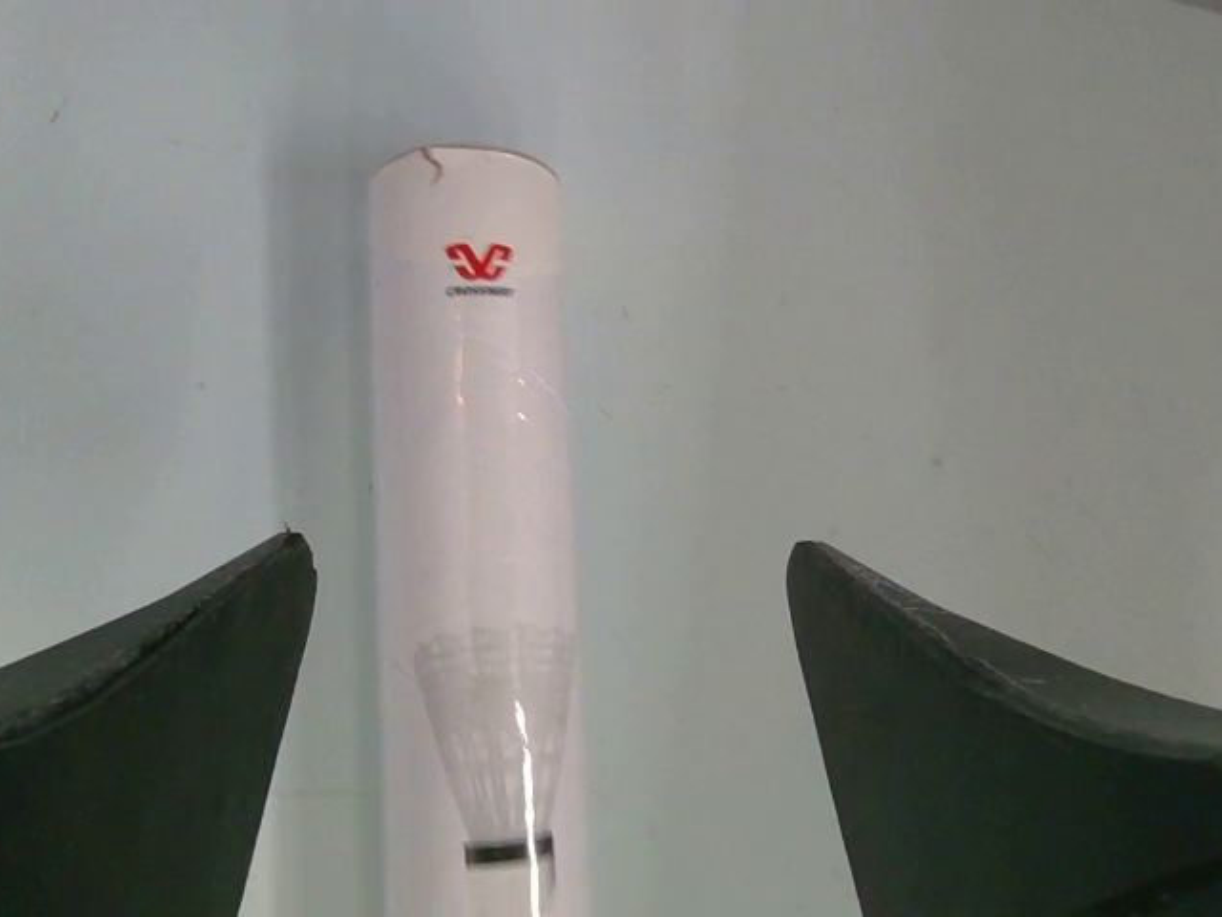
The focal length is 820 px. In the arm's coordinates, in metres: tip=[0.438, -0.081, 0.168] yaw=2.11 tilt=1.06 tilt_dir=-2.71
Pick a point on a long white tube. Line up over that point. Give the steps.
Long white tube: at (470, 411)
Where the gripper would land: (491, 575)
Offset right in the picture ≈ -0.006 m
Offset up in the picture ≈ 0.048 m
Picture right, in the arm's axes = (cos(yaw), sin(yaw)) = (cos(2.11), sin(2.11)) = (-0.513, 0.858)
Picture up, in the arm's axes = (-sin(yaw), cos(yaw)) = (-0.858, -0.513)
Move = offset right × picture right + offset up × picture up = -0.006 × (-0.513, 0.858) + 0.048 × (-0.858, -0.513) = (-0.038, -0.030) m
Target = tip + move = (0.438, -0.081) + (-0.038, -0.030) = (0.400, -0.111) m
Length of the move = √((-0.038)² + (-0.030)²) = 0.048 m
Lined up before moving (within 0.02 m)? 0.048 ≥ 0.02, so no
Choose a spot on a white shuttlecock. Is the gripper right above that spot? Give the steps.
White shuttlecock: at (493, 673)
Where the gripper would land: (491, 575)
Offset right in the picture ≈ 0.001 m
Offset up in the picture ≈ -0.027 m
Picture right, in the arm's axes = (cos(yaw), sin(yaw)) = (cos(2.11), sin(2.11)) = (-0.513, 0.858)
Picture up, in the arm's axes = (-sin(yaw), cos(yaw)) = (-0.858, -0.513)
Move = offset right × picture right + offset up × picture up = 0.001 × (-0.513, 0.858) + (-0.027) × (-0.858, -0.513) = (0.023, 0.015) m
Target = tip + move = (0.438, -0.081) + (0.023, 0.015) = (0.461, -0.066) m
Length of the move = √(0.023² + 0.015²) = 0.027 m
Lined up (within 0.02 m)? 0.027 ≥ 0.02, so no
